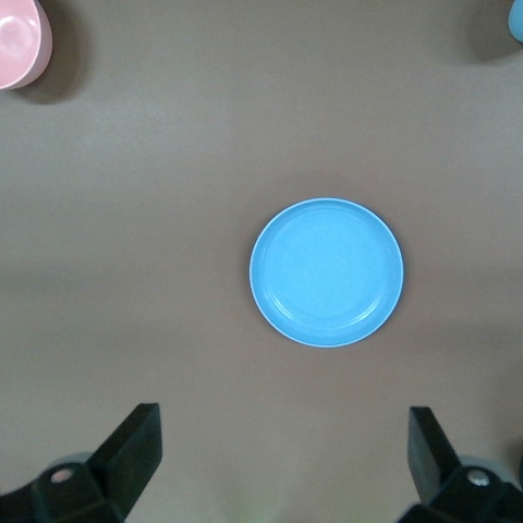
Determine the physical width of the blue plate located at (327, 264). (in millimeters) Somewhere near 200 millimeters.
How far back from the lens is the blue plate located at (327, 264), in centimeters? Estimated at 56.2 centimeters.
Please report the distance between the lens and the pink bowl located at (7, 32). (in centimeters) Close to 51.6 centimeters.
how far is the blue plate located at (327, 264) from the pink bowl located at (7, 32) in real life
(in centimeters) Somewhere around 49.1 centimeters.
